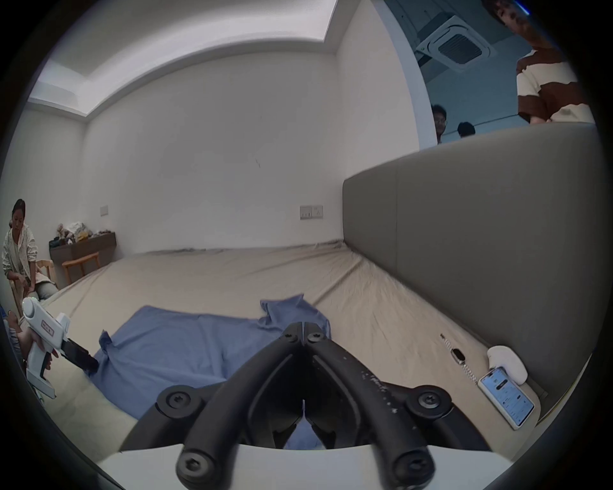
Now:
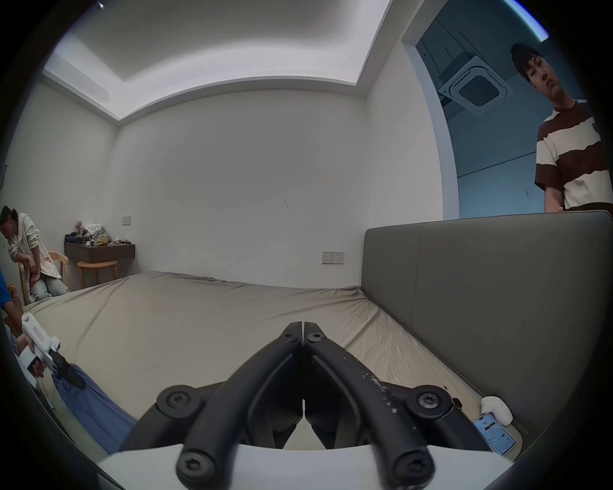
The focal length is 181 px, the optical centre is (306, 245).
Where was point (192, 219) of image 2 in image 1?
[166, 193]
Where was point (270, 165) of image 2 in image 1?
[238, 126]
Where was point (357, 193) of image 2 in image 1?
[331, 144]
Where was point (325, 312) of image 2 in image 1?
[305, 264]
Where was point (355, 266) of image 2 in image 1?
[336, 219]
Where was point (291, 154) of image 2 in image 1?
[258, 113]
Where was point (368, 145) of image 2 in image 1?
[340, 97]
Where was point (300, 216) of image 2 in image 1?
[273, 173]
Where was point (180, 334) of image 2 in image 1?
[154, 303]
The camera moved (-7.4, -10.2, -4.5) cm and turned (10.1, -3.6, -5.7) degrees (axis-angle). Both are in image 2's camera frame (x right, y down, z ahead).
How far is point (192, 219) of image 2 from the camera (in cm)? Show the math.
In image 1: (166, 193)
Lens distortion: too large to triangulate
Estimated depth ≈ 136.4 cm
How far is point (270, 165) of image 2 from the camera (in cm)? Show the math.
In image 1: (238, 126)
Lens distortion: too large to triangulate
Estimated depth ≈ 138.2 cm
